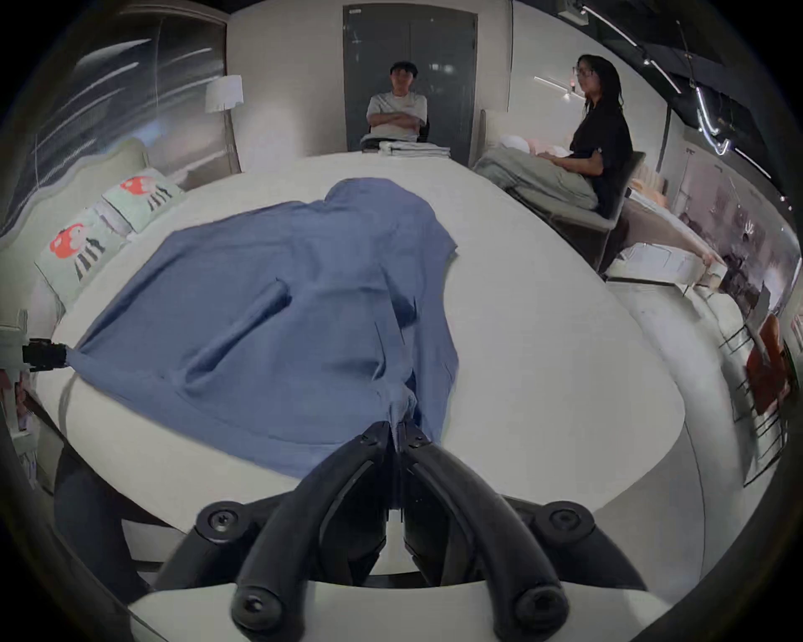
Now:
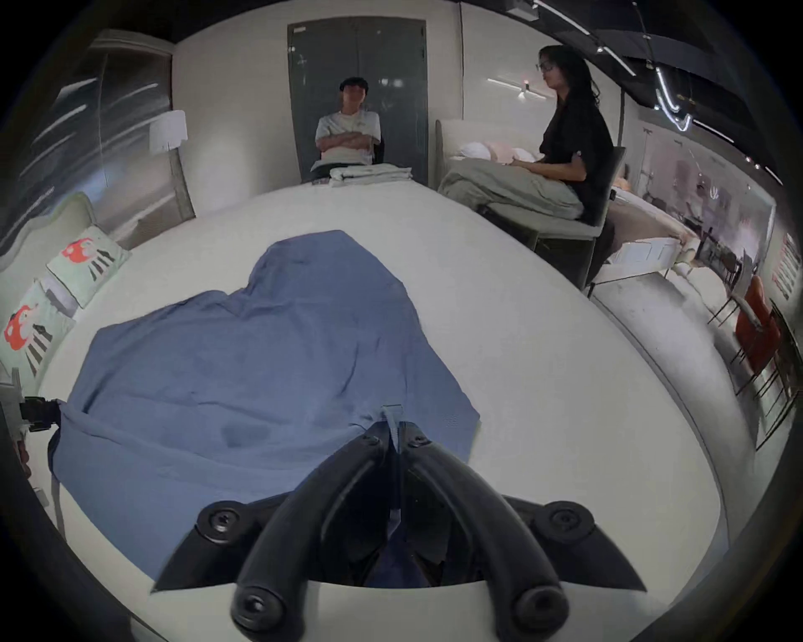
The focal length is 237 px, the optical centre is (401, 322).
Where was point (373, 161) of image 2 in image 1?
[417, 139]
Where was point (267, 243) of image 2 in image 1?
[333, 183]
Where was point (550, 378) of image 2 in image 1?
[513, 256]
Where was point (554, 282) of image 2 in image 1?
[537, 225]
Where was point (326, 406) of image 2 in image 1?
[378, 241]
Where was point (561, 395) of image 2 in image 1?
[519, 264]
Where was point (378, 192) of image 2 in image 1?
[420, 163]
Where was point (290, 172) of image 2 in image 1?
[337, 143]
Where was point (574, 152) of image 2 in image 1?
[595, 149]
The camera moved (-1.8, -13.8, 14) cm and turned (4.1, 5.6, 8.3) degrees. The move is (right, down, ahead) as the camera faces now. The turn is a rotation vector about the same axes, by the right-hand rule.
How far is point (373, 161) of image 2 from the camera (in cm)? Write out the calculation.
Same point in image 1: (417, 139)
Lens distortion: too large to triangulate
Estimated depth ≈ 136.6 cm
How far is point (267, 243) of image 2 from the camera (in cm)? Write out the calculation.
Same point in image 1: (333, 183)
Lens distortion: too large to triangulate
Estimated depth ≈ 40.0 cm
